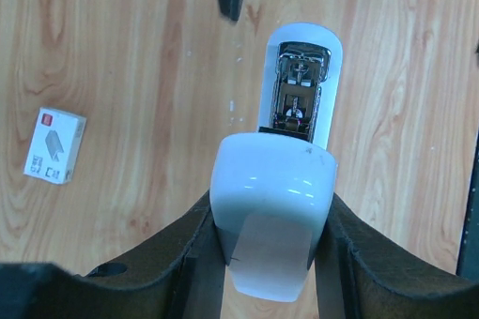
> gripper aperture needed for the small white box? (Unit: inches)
1.3
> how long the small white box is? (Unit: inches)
2.2
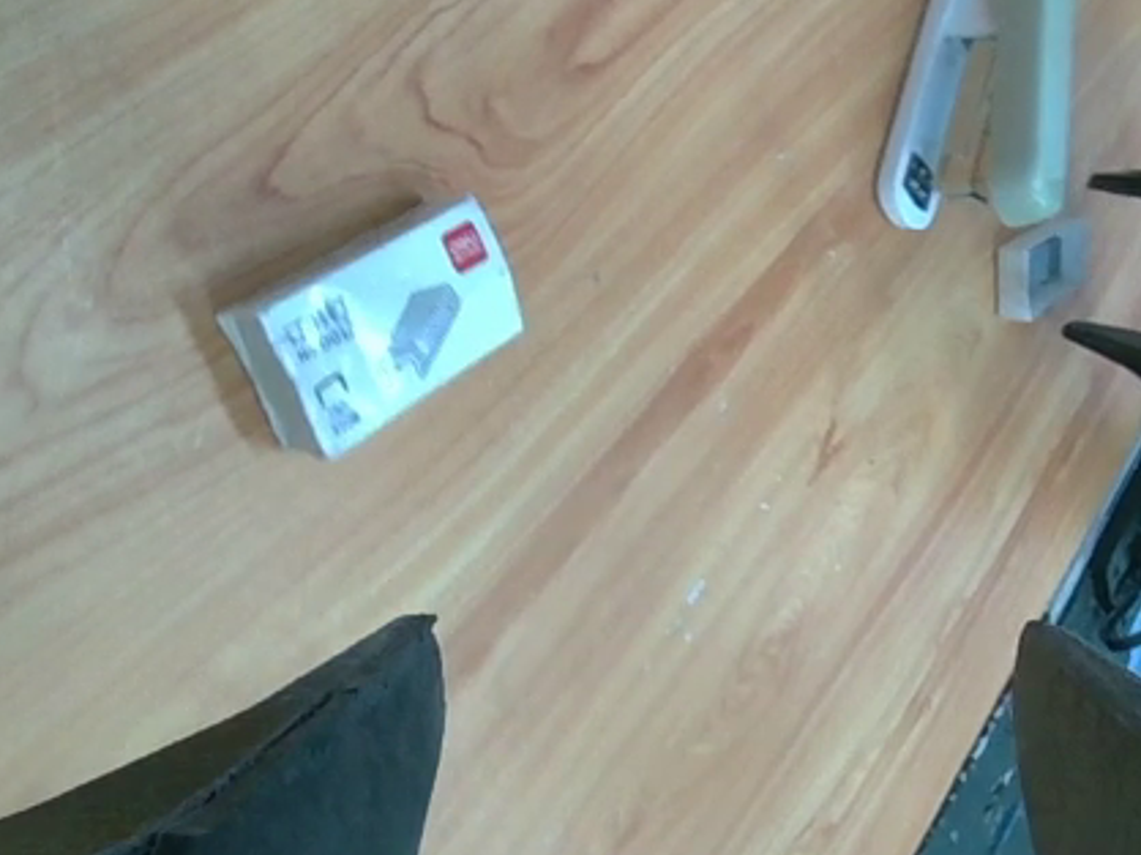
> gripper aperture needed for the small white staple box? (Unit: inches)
1.2
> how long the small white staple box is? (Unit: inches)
2.2
